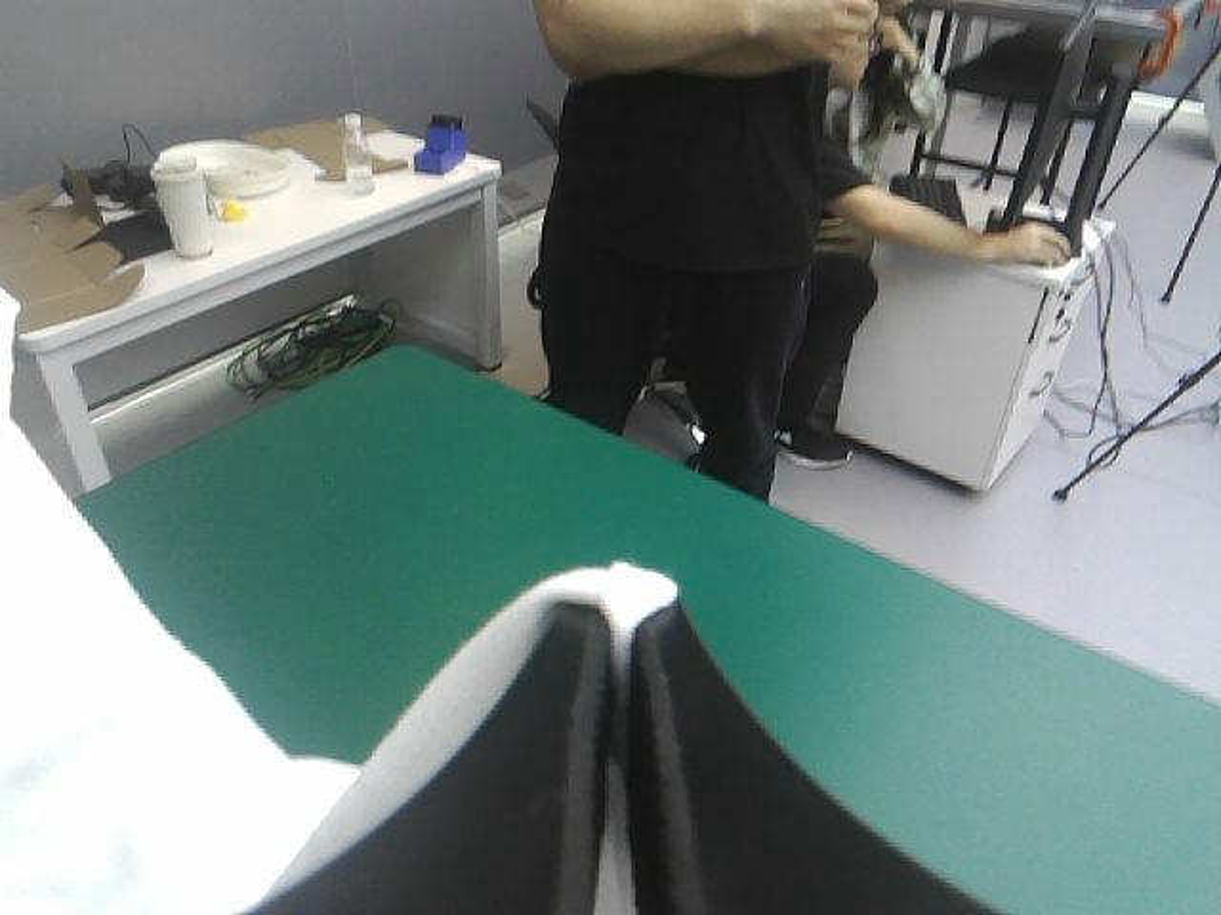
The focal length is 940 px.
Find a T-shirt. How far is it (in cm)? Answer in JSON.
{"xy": [689, 172], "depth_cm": 129.0}
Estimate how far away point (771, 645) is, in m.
0.786
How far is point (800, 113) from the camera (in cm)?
127.4
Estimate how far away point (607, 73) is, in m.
1.253
